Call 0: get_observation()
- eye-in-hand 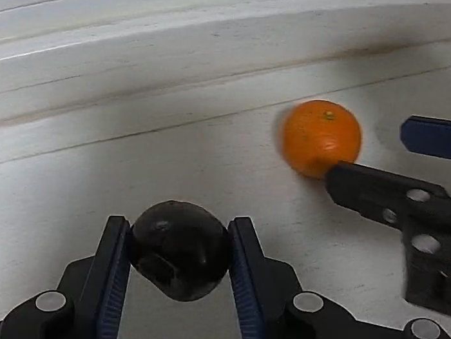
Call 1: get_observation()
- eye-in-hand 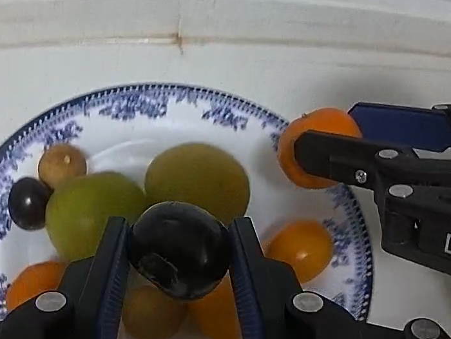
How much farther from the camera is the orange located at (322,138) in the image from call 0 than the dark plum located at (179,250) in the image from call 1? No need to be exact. 7 cm.
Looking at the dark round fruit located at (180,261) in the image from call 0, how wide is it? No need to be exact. 3 cm.
